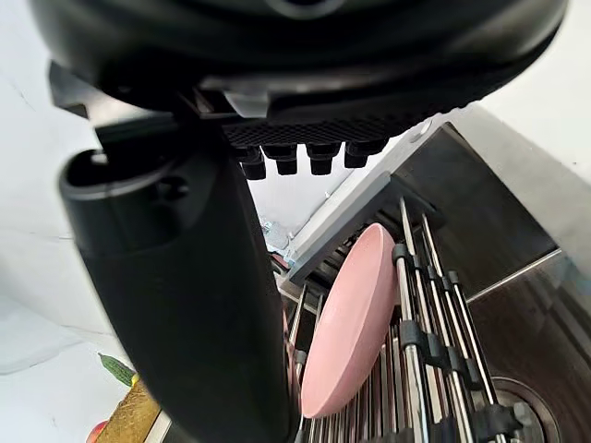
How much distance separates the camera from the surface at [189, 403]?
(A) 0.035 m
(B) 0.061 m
(B) 0.061 m
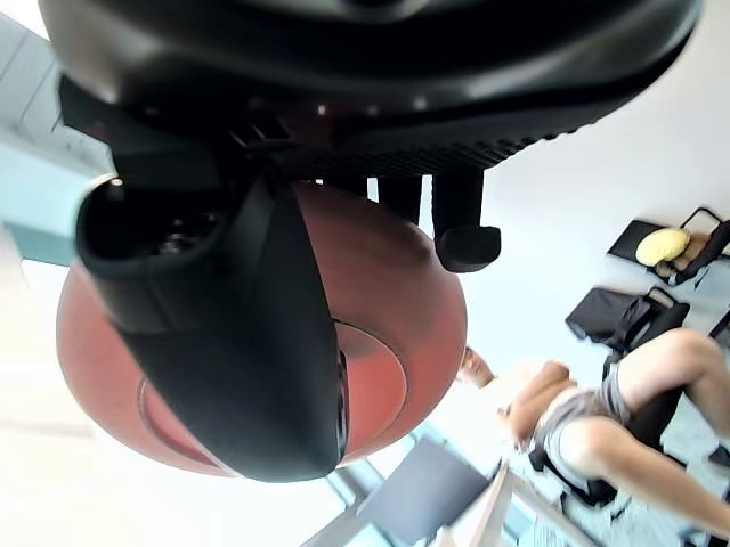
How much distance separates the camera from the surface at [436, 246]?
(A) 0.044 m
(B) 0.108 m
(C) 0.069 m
(B) 0.108 m
